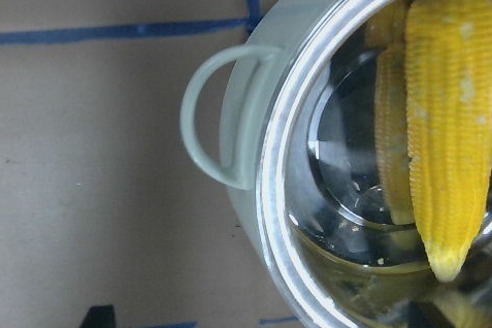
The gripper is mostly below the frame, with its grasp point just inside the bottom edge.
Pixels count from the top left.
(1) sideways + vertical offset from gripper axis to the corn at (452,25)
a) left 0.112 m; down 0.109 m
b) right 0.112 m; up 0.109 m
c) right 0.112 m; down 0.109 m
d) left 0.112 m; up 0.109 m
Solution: b
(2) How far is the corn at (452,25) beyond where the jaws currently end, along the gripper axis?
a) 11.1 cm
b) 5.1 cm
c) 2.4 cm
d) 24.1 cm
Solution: a
